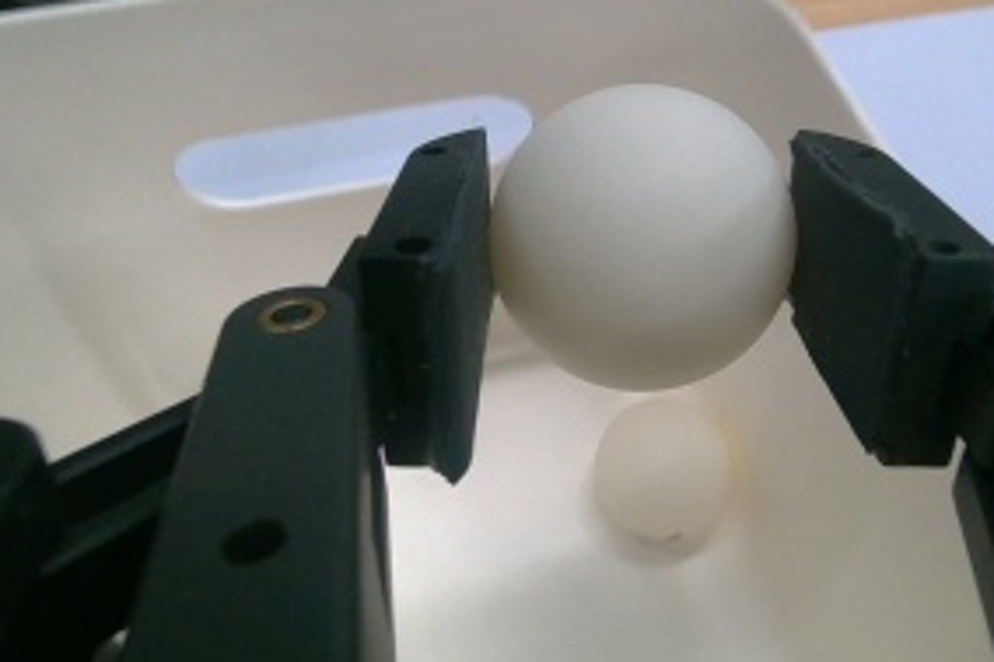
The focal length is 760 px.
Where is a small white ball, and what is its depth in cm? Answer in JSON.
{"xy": [659, 467], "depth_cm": 23.4}
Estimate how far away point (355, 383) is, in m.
0.068
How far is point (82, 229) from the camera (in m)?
0.169
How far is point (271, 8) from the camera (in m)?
0.145
